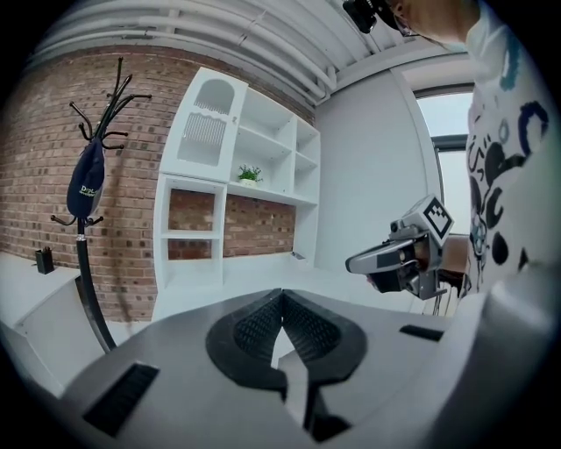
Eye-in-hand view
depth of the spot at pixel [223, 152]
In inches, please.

about 21.5in

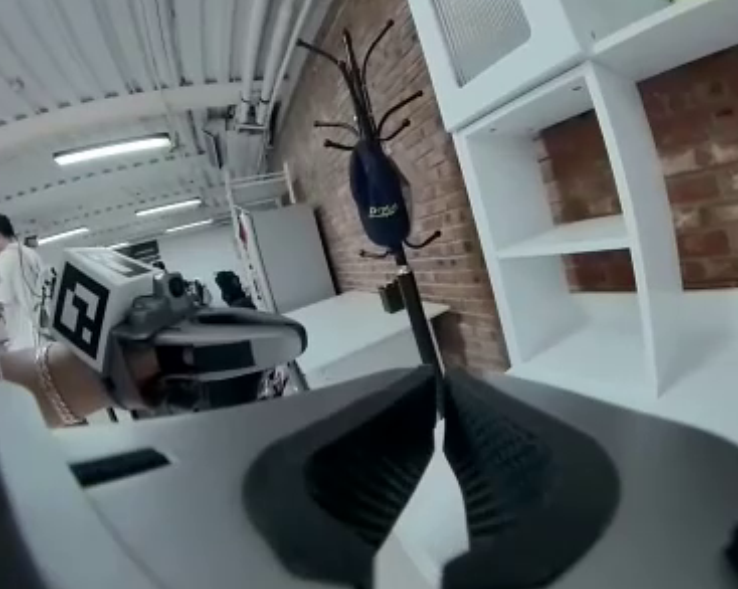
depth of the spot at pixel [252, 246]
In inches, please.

about 93.5in

